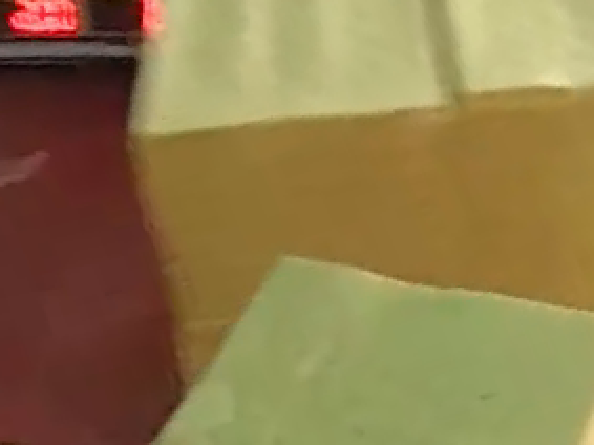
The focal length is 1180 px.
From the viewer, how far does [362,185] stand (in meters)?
0.452

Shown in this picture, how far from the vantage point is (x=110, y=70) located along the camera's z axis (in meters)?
0.779

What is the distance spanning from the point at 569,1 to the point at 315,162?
0.126 meters

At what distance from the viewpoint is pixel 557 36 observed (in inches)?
17.63

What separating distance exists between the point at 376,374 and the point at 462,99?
0.478 feet

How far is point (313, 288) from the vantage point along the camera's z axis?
1.176ft

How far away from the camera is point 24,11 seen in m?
0.764

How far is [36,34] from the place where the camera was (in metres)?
0.772

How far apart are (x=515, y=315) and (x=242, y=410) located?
0.268ft

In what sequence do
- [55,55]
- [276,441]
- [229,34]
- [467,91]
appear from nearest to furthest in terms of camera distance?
[276,441]
[467,91]
[229,34]
[55,55]

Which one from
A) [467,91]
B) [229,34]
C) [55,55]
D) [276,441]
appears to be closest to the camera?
[276,441]

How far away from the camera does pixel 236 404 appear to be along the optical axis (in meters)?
0.342

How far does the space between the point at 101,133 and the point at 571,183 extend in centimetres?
36.8

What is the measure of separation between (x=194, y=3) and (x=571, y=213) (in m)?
0.186

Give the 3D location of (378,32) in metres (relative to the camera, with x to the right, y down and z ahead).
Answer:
(0.032, -0.075, 0.464)

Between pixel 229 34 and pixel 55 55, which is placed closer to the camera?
pixel 229 34

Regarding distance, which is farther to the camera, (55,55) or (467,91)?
(55,55)

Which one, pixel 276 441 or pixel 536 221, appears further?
pixel 536 221

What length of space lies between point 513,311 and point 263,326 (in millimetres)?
78

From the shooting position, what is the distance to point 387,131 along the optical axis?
0.436m

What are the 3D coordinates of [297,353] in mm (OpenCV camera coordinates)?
(0, 37, 342)

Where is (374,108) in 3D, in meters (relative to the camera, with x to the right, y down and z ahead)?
(0.029, -0.042, 0.433)

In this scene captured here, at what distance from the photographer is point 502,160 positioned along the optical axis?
1.479 ft
